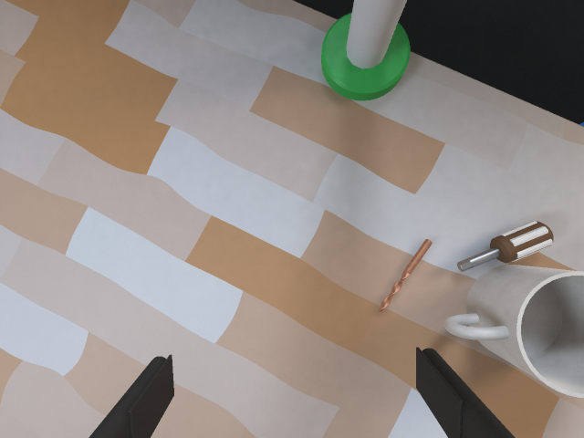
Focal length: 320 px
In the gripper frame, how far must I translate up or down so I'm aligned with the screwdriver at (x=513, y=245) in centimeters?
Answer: Up: 1.2 cm.
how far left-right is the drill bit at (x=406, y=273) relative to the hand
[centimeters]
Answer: Right: 11.5 cm.
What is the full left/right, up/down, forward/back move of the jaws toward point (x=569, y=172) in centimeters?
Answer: Right: 28.0 cm, then up: 8.0 cm, then forward: 22.0 cm.
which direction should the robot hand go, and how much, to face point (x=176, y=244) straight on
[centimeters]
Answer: Left: 12.3 cm, then up: 0.4 cm.
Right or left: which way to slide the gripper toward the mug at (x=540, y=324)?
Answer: Right.
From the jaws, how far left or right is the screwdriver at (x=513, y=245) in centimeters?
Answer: Right: 20.4 cm.
